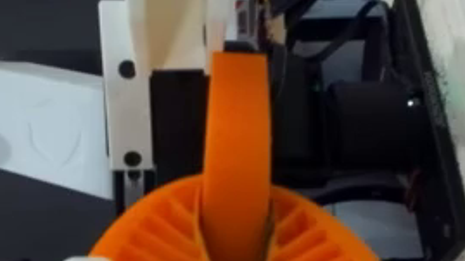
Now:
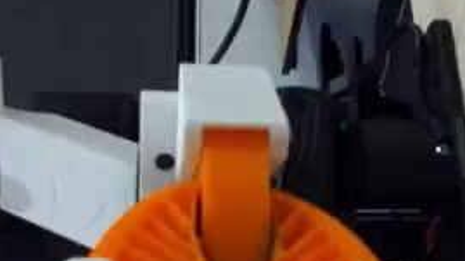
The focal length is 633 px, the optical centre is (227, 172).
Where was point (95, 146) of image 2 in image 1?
[65, 78]
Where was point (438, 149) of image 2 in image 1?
[410, 103]
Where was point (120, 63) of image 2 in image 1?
hidden
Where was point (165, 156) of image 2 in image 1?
[129, 76]
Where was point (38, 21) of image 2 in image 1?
hidden
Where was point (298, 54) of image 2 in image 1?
hidden
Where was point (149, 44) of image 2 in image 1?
hidden
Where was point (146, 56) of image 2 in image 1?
hidden
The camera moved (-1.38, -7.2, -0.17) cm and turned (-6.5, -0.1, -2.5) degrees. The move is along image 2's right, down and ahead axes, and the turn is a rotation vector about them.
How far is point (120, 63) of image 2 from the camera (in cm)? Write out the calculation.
In image 1: hidden, so can't triangulate
Estimated depth ≈ 226.5 cm
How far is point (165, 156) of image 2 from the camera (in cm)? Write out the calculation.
In image 1: (129, 76)
Lens distortion: small
Corrected for the turn = (129, 76) rotated by (6.5, 0.1, 2.5) degrees = (134, -3)
Parallax in y = -3 - 156 = -159 px
Pixels from centre = -3 - 172 = -175 px
Depth = (focal length × move down - pixels from centre × move ahead) / parallax = (633 × (-7.2) - (-175) × (-0.17)) / (-159) = (-4557.6 - 29.75) / (-159) = -4587.35 / (-159) = 28.9 cm
